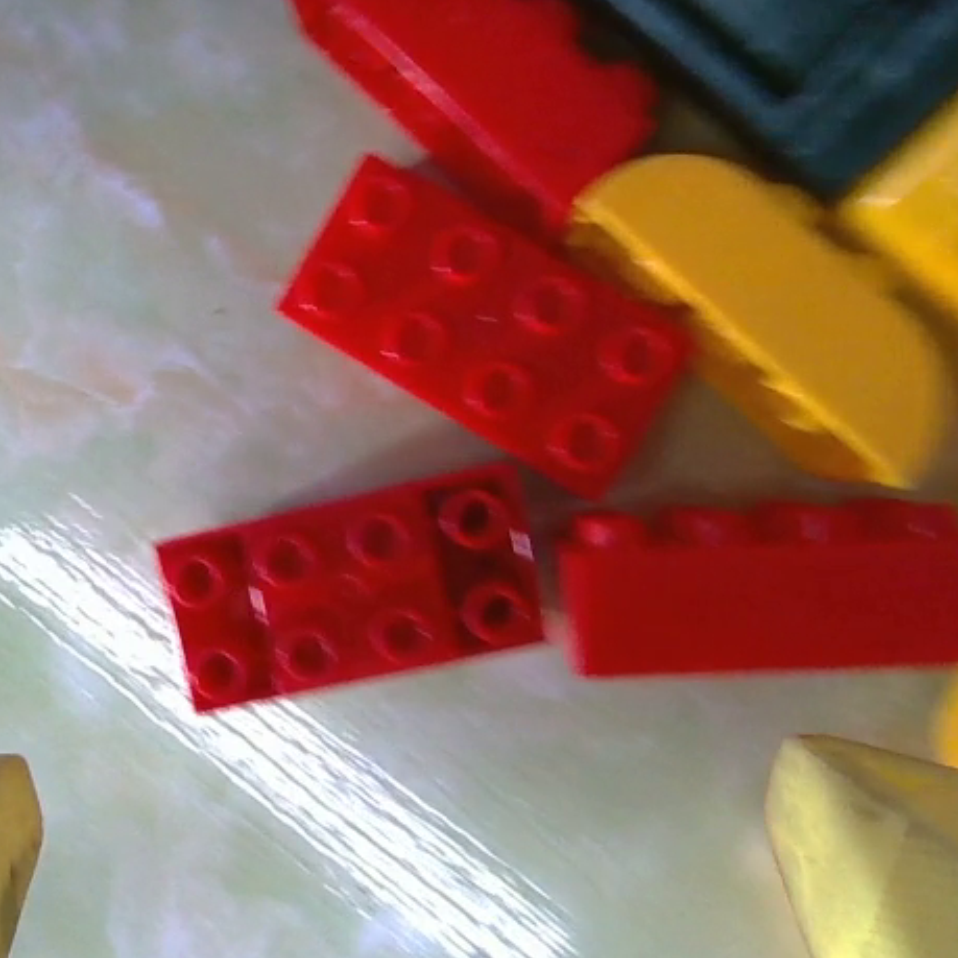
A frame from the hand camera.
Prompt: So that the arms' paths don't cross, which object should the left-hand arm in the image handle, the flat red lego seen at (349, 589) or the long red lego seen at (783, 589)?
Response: The flat red lego.

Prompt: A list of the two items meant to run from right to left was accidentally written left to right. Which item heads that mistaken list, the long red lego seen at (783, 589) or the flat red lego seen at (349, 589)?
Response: The flat red lego.

